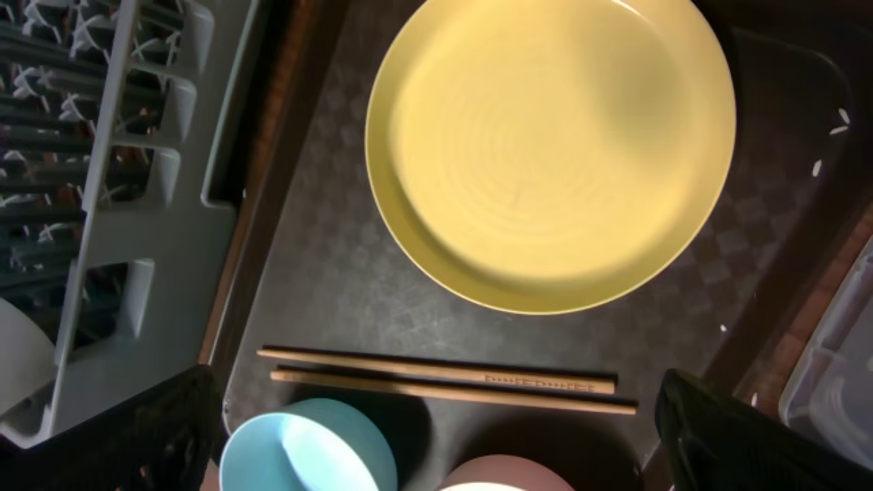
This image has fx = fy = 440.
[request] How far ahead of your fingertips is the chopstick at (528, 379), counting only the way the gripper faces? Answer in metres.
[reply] 0.134
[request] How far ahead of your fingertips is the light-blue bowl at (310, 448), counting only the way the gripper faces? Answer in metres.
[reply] 0.156
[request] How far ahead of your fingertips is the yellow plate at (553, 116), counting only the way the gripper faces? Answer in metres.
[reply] 0.176
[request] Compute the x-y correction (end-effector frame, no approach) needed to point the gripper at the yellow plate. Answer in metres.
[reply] 0.064 to the right, 0.034 up
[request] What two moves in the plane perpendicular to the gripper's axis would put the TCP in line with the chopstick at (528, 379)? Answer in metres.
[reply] 0.056 to the right, 0.112 down
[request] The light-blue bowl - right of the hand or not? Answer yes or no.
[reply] no
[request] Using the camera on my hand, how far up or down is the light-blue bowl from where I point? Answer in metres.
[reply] 0.195 down
